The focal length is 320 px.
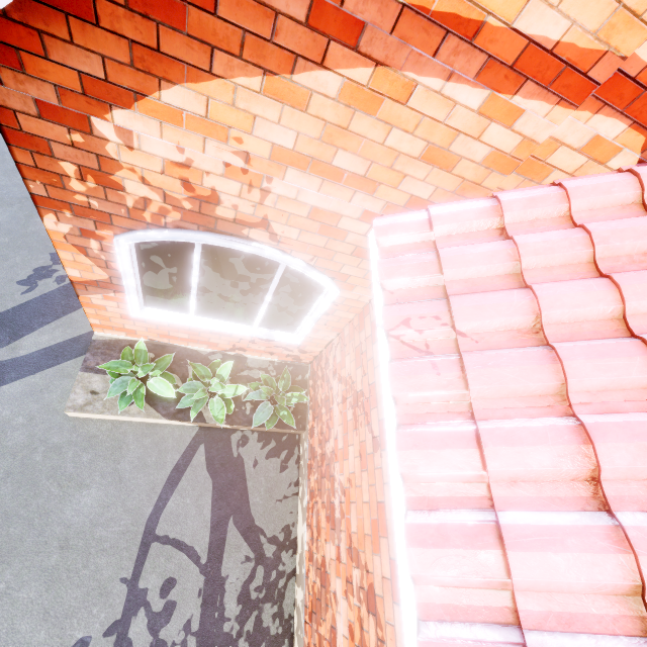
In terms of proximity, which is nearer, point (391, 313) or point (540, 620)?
point (540, 620)

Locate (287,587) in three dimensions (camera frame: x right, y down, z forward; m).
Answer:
(-0.43, 3.20, 3.92)

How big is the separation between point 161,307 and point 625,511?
13.0ft

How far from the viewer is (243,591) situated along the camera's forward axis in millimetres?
3742

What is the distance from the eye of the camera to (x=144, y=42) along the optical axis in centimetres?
153

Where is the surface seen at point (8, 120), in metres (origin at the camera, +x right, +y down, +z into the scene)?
(-1.79, -1.15, 1.84)

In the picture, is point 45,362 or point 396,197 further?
point 45,362

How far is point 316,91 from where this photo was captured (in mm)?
1709

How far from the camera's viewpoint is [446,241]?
217 centimetres

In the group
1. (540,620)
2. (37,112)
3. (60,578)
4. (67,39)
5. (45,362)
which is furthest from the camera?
(45,362)

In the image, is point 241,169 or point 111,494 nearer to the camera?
point 241,169

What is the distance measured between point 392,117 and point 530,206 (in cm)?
104

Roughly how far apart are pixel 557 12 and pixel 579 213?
1.05m

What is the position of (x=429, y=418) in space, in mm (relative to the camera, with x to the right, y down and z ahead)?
(549, 491, 1682)

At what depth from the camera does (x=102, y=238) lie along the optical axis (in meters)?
2.65

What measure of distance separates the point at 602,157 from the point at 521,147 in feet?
1.78

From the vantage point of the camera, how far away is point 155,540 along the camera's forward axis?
3.66 meters

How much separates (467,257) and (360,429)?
194cm

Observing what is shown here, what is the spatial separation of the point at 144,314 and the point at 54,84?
2.39m

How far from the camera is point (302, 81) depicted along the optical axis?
1.67 m

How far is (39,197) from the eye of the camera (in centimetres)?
230

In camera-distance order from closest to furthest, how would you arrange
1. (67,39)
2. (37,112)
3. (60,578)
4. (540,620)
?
1. (540,620)
2. (67,39)
3. (37,112)
4. (60,578)

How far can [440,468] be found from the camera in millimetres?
1508
